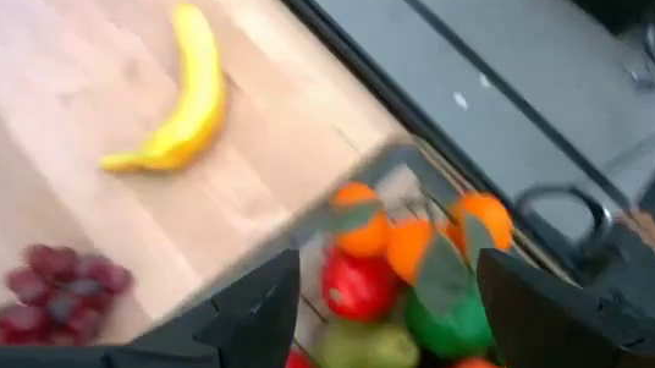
Point (524, 94) — depth (cm)?
Answer: 165.4 cm
Give me the range from the camera to point (604, 263). I need it in cm.
Answer: 36.0 cm
How much distance separates the camera from point (300, 230) (cm)?
Answer: 35.7 cm
